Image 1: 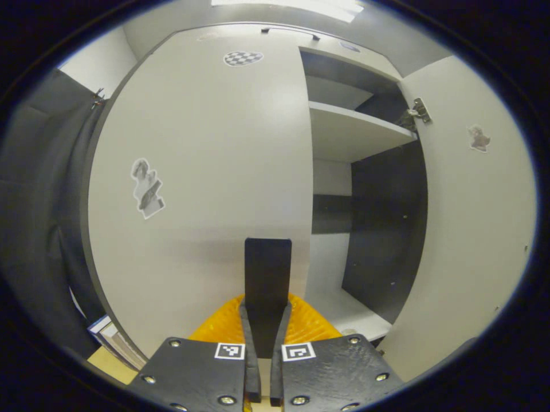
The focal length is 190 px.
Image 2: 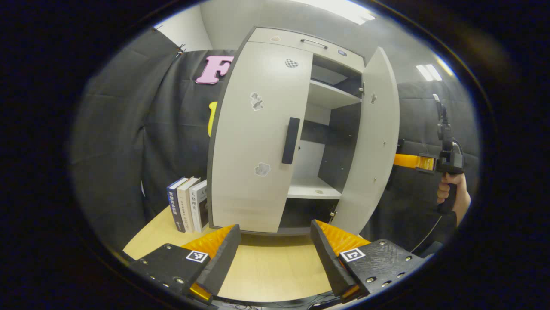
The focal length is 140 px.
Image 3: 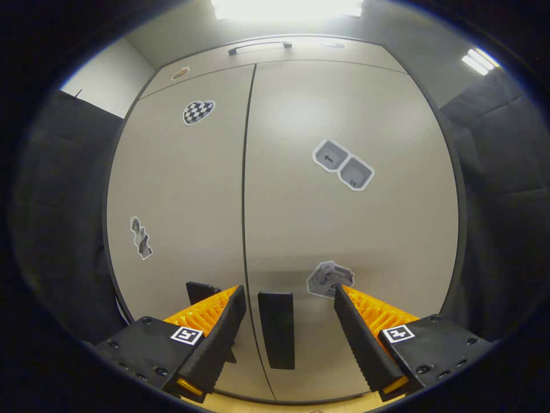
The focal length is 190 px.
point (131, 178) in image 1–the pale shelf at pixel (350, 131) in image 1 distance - 333 millimetres
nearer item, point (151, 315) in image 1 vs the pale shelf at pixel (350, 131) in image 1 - point (151, 315) in image 1
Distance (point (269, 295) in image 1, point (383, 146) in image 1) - 381 millimetres
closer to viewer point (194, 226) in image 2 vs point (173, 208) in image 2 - point (173, 208) in image 2
